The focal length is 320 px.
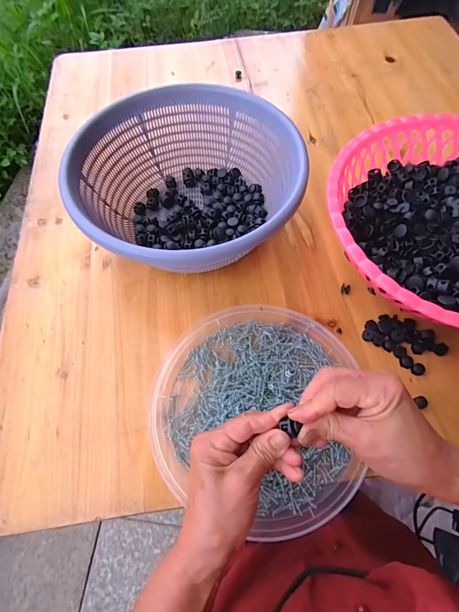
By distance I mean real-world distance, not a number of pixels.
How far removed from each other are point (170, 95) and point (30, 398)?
430 mm

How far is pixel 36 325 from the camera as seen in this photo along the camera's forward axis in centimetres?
41.3

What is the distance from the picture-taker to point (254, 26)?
6.668 feet

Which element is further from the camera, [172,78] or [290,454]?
[172,78]

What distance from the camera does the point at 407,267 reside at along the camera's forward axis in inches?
14.84

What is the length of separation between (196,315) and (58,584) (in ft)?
3.165

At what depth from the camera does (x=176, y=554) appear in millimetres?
236

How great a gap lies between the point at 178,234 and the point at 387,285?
0.277 m

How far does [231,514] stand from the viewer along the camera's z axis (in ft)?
0.754

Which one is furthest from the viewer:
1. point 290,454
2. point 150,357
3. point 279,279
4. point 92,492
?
point 279,279

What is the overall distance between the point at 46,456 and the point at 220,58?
30.21 inches

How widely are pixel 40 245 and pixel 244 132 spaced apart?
33.9 centimetres

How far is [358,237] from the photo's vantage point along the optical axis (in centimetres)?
40.1

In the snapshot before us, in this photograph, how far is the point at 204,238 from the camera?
0.449 meters

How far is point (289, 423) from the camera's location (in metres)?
0.256

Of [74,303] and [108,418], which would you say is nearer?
[108,418]

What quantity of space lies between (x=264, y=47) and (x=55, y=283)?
2.105 feet

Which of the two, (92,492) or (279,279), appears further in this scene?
(279,279)

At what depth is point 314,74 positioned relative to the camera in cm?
63.5

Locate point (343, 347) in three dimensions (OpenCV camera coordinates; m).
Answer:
(0.133, 0.049, 0.377)

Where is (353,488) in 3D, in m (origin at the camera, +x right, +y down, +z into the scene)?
(0.122, 0.179, 0.316)

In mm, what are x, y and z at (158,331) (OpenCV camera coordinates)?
(-90, 32, 408)

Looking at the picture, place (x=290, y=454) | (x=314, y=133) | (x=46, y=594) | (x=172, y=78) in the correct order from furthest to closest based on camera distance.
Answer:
1. (x=46, y=594)
2. (x=172, y=78)
3. (x=314, y=133)
4. (x=290, y=454)
